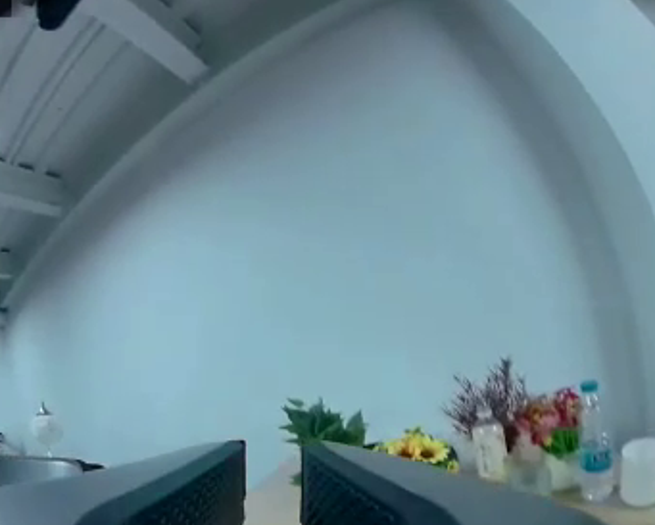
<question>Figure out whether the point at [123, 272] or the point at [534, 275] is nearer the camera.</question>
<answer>point at [534, 275]</answer>
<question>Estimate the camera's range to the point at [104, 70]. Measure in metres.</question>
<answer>1.40</answer>
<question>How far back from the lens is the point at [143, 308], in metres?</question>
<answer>1.52</answer>
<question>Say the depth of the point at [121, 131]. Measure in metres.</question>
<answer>1.72</answer>
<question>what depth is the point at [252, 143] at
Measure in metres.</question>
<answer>1.36</answer>
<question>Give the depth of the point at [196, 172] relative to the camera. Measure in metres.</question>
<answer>1.49</answer>
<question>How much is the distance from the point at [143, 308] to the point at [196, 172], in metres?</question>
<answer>0.88</answer>
